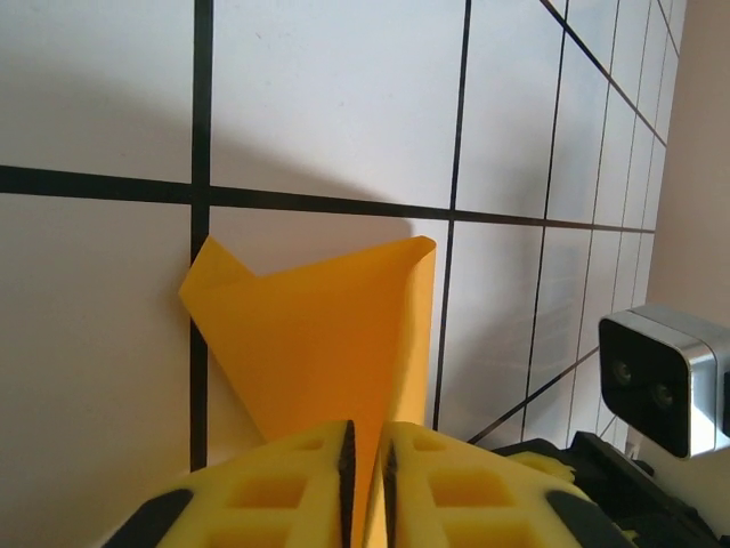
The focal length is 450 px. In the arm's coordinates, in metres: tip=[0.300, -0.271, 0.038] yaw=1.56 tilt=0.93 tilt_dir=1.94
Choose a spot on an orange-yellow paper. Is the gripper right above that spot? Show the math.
Orange-yellow paper: at (317, 343)
Where the gripper would land: (305, 414)
Offset right in the image: about 0.004 m
Offset up in the image: about 0.016 m
Image right, in the arm's axes = (cos(yaw), sin(yaw)) = (cos(1.56), sin(1.56)) = (0.011, 1.000)
Image up, in the arm's axes = (-sin(yaw), cos(yaw)) = (-1.000, 0.011)
Move = offset right * image right + offset up * image up = 0.004 * (0.011, 1.000) + 0.016 * (-1.000, 0.011) = (-0.016, 0.004) m
Goal = tip + move = (0.300, -0.271) + (-0.016, 0.004) = (0.284, -0.267) m
Distance to move = sqrt((-0.016)^2 + 0.004^2) = 0.016 m
Lined up (within 0.02 m)? 0.016 < 0.02, so yes
